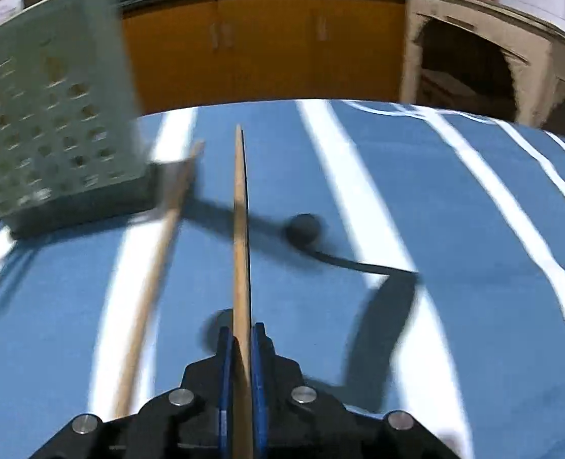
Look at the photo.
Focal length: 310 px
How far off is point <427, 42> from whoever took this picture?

1080 millimetres

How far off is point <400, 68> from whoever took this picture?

1232 millimetres

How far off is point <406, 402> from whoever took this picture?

108 millimetres

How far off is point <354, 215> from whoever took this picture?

186 millimetres

